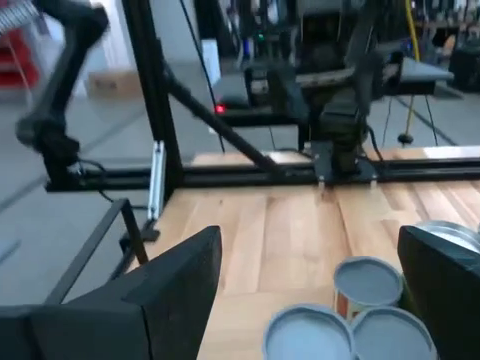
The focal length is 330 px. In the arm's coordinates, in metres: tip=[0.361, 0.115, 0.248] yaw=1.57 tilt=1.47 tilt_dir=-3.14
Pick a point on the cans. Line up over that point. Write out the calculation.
Cans: at (367, 280)
Going straight down, the gripper lands: below the picture
Gap right in the picture: about 0.064 m
Gap up in the picture: about 0.147 m
Picture right, in the arm's axes = (cos(yaw), sin(yaw)) = (cos(1.57), sin(1.57)) = (0.001, 1.000)
Picture up, in the arm's axes = (-sin(yaw), cos(yaw)) = (-1.000, 0.001)
Move = gap right * picture right + gap up * picture up = 0.064 * (0.001, 1.000) + 0.147 * (-1.000, 0.001) = (-0.147, 0.064) m
Goal = tip + move = (0.361, 0.115) + (-0.147, 0.064) = (0.214, 0.179) m
Distance to move = sqrt((-0.147)^2 + 0.064^2) = 0.160 m
Lined up before moving (within 0.02 m)? 0.160 >= 0.02, so no
